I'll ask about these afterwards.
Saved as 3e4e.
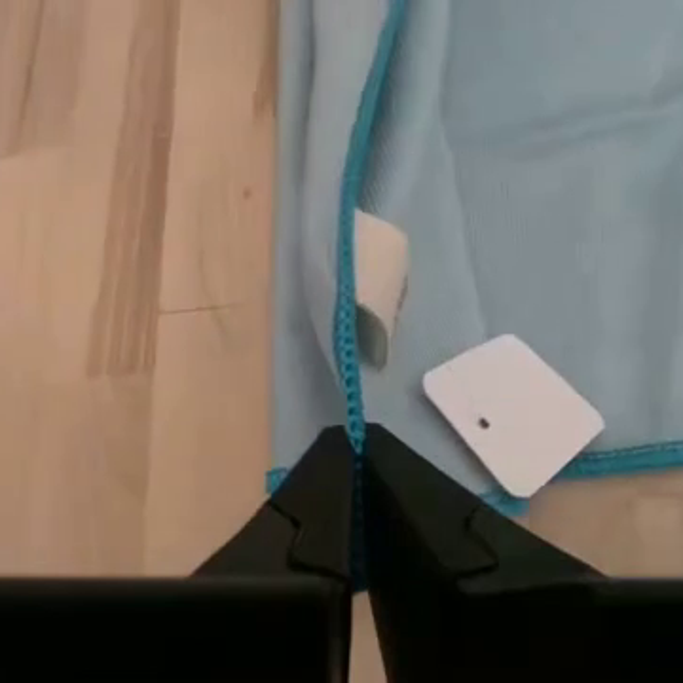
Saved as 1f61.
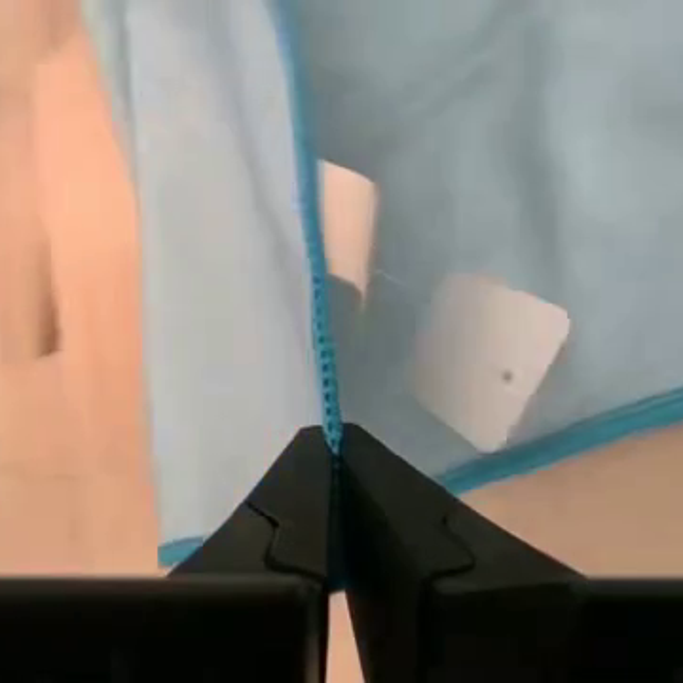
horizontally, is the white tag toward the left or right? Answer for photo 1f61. Right
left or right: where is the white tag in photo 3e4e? Right
